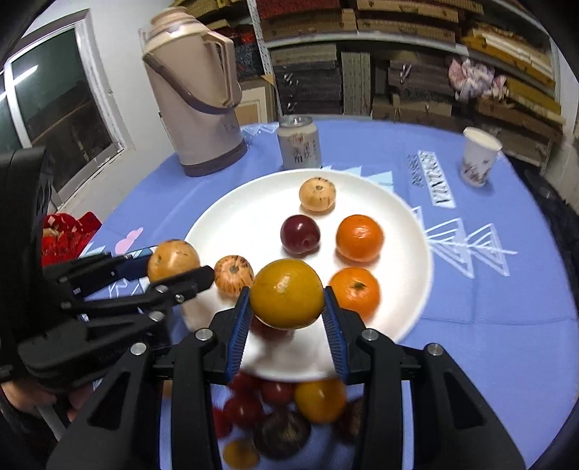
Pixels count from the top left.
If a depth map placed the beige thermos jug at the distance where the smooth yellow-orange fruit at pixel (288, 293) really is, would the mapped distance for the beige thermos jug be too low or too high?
Too low.

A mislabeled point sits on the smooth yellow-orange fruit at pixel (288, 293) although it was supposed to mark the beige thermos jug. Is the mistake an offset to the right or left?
Right.

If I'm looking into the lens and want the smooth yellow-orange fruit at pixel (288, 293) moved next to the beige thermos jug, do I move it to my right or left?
Right.

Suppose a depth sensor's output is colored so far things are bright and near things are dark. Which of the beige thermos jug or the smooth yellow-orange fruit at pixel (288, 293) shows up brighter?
The beige thermos jug.

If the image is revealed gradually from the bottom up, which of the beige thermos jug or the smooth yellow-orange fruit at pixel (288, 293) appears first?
The smooth yellow-orange fruit.

